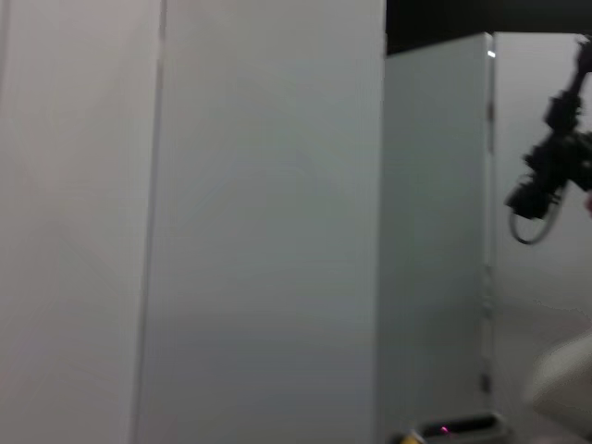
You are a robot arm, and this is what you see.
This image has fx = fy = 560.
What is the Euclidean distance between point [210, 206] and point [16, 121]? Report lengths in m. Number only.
0.373
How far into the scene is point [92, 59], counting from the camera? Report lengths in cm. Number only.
79.0
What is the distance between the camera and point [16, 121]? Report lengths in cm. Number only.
64.3
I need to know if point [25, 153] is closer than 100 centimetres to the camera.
Yes
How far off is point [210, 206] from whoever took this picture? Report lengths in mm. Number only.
962
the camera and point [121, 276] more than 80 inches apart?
No
